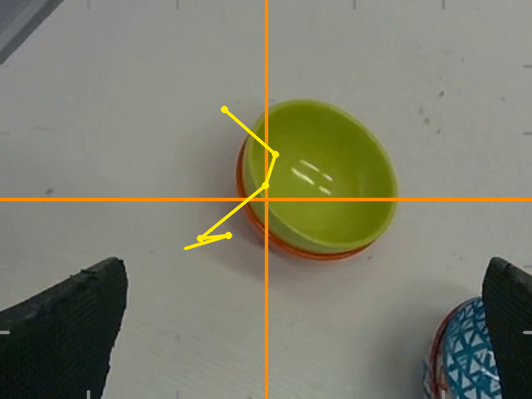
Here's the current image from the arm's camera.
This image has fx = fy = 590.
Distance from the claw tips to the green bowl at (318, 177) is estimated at 0.291 metres.
